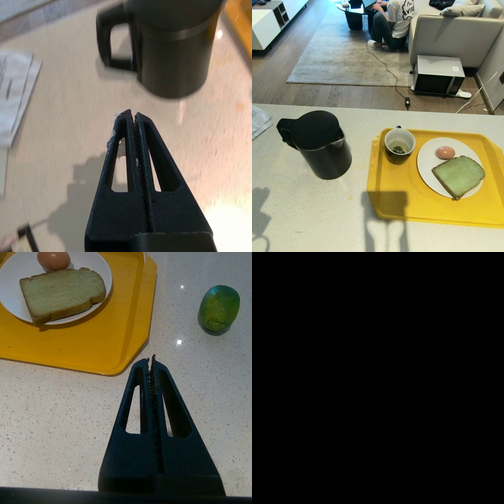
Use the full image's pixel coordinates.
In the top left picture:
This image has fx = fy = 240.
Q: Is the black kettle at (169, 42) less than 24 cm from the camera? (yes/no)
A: No.
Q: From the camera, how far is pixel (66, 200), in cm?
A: 43 cm.
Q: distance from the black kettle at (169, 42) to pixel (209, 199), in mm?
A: 259 mm.
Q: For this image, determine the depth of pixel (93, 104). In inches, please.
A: 19 in.
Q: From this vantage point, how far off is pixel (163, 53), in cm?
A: 34 cm.
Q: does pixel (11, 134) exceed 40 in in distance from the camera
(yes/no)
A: No.
